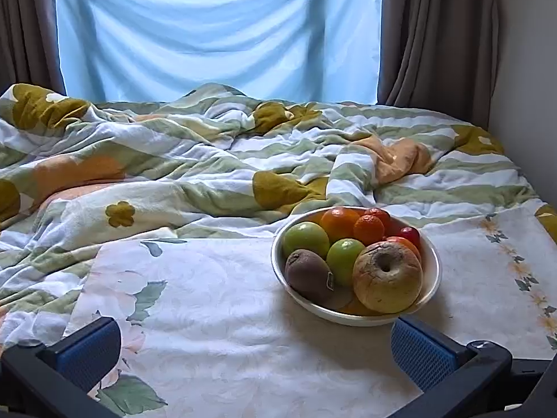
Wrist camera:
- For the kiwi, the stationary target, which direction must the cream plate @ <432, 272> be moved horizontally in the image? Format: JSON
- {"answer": "left"}
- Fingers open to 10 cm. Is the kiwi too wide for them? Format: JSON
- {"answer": false}
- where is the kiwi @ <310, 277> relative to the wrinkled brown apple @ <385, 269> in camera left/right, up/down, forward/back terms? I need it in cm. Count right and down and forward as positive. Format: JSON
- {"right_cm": -7.1, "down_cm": 1.0, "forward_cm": 2.8}
